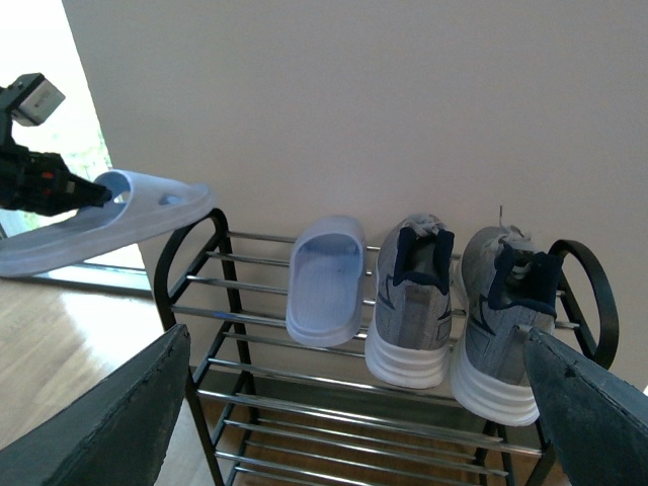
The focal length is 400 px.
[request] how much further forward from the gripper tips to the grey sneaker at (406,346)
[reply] Approx. 19.3 cm.
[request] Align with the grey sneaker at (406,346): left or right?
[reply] Hmm, right.
